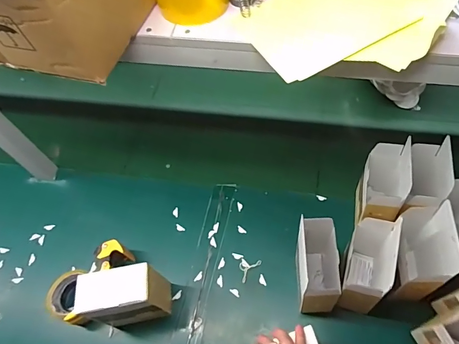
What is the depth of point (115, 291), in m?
0.66
